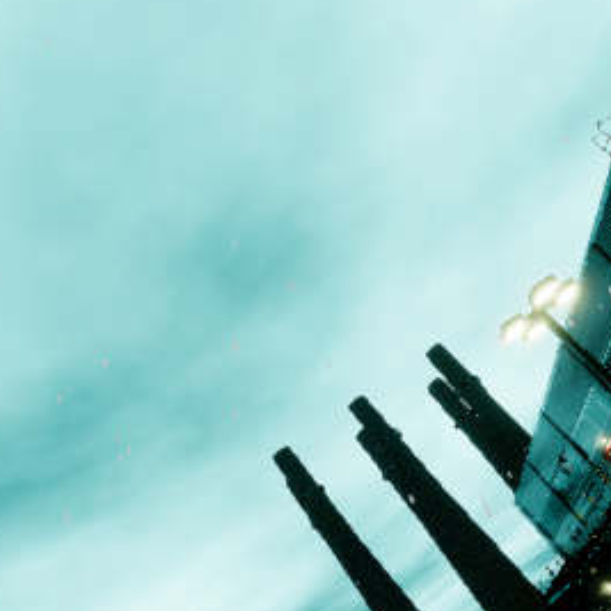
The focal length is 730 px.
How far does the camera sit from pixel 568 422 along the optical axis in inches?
1638

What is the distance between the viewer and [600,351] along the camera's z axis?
1368 inches

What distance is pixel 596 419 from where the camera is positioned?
38.8m

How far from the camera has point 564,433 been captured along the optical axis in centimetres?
4281
